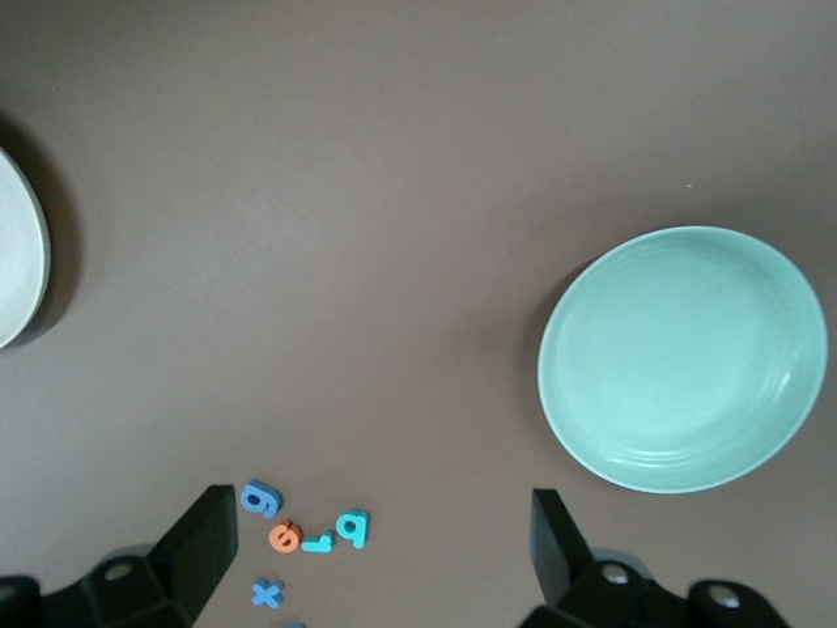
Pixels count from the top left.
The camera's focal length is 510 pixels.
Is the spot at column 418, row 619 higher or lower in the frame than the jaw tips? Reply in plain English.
In the frame, the spot at column 418, row 619 appears lower than the jaw tips.
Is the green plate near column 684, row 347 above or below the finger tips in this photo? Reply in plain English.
In the photo, the green plate near column 684, row 347 is above the finger tips.
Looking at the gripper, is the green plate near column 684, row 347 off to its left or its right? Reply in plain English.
Relative to the gripper, the green plate near column 684, row 347 is on the right.
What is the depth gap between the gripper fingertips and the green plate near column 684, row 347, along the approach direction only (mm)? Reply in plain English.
The approach depth from the fingertips to the green plate near column 684, row 347 is about 210 millimeters.
